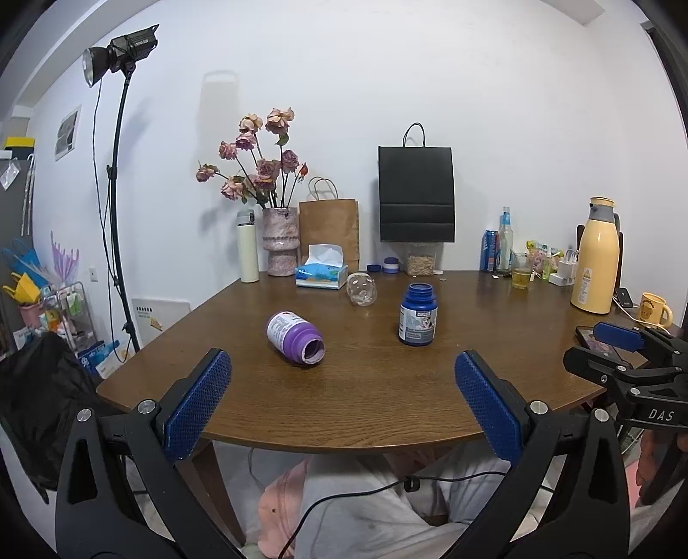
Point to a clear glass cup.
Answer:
(361, 290)

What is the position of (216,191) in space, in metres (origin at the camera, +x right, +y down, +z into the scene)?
(-0.500, -0.327, 0.937)

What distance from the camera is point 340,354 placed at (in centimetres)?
40.6

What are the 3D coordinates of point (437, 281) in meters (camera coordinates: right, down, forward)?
(0.306, 0.027, 0.813)

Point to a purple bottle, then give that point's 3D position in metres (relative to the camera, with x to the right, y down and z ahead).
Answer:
(297, 339), at (-0.061, 0.090, 0.353)

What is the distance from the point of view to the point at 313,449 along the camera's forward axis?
223mm

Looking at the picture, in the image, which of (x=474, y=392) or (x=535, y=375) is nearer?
(x=474, y=392)

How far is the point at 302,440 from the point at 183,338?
13.17 inches

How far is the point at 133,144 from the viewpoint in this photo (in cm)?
88.2

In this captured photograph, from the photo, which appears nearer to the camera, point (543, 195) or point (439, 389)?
point (439, 389)

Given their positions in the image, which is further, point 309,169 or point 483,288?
point 309,169

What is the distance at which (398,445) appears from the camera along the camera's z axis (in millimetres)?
221

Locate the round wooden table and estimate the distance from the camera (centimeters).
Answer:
(379, 400), 29.4 centimeters

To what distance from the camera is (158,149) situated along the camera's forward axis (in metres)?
0.893

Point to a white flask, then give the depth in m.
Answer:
(248, 246), 0.799 m

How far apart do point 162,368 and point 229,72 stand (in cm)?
113.0

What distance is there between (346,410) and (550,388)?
28.4cm

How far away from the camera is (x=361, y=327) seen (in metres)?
0.506

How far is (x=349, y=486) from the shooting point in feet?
0.921

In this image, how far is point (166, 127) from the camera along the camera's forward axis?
86.8 centimetres

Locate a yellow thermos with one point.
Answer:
(596, 256)

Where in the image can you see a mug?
(654, 308)

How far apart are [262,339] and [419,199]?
2.063ft
